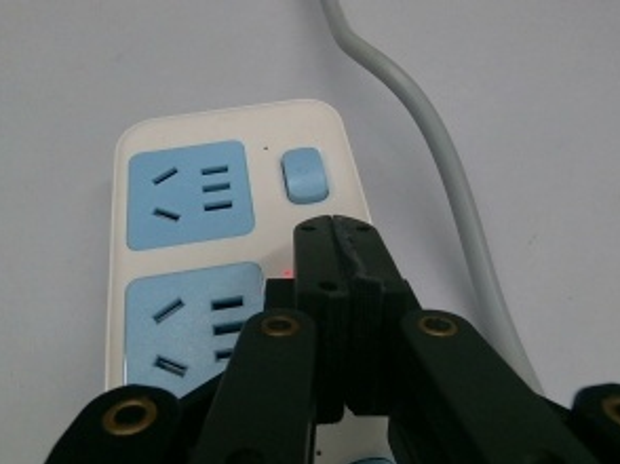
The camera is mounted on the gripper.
To pass between the strip at <171, 127> and the blue switch at <306, 174> without going around either, which side of the blue switch at <306, 174> should the fingers skim past, right or left?
left

Which edge of the photo, right or left, is the strip at <171, 127> nearer to?
left

